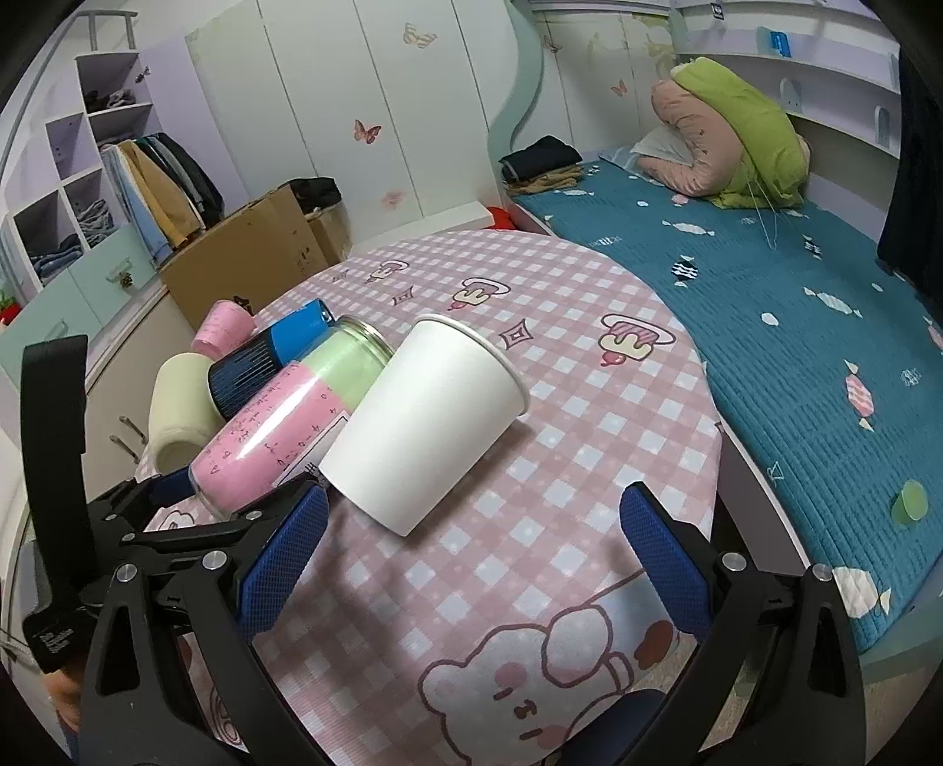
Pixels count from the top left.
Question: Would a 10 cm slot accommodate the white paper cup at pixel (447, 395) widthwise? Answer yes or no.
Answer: Yes

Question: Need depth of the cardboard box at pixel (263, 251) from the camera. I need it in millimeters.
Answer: Roughly 872 mm from the viewpoint.

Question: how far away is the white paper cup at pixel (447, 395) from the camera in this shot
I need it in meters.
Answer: Approximately 0.155 m.

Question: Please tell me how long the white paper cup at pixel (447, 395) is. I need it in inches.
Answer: 3.5 in end to end.

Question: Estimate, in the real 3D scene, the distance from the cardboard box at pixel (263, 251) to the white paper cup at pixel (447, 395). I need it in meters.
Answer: That's roughly 1.001 m.

